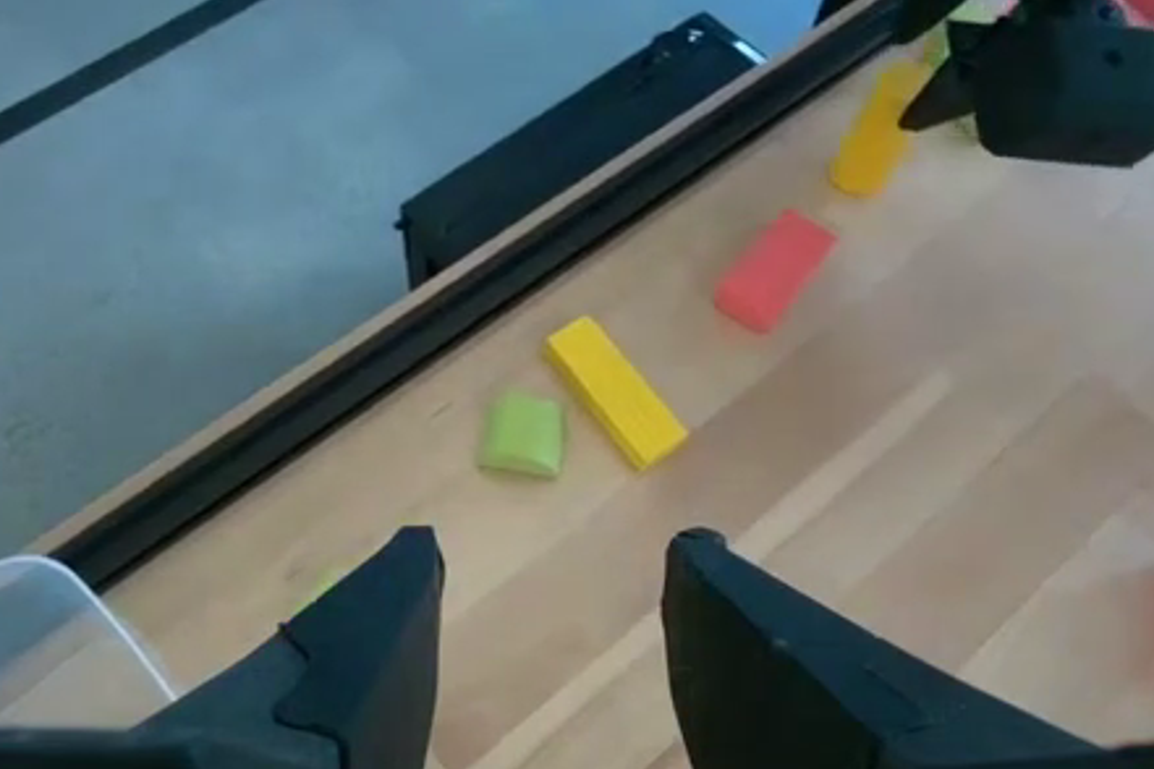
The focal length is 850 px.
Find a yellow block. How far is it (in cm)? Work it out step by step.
Position in the image: (634, 417)
Edges: (563, 328), (665, 454)
Apparent size = √((665 - 563)² + (454 - 328)²) = 162 px
Actual size ≈ 7.3 cm
Depth = focal length · actual size / apparent size = 850 · 7.3 / 162 = 38.3 cm
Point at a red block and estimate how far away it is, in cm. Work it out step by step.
Position in the image: (768, 275)
Edges: (747, 252), (801, 289)
Apparent size = √((801 - 747)² + (289 - 252)²) = 65 px
Actual size ≈ 3.0 cm
Depth = focal length · actual size / apparent size = 850 · 3.0 / 65 = 39.2 cm
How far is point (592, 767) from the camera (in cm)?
32.1
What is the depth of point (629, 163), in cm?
41.9
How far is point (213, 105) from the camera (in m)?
1.533
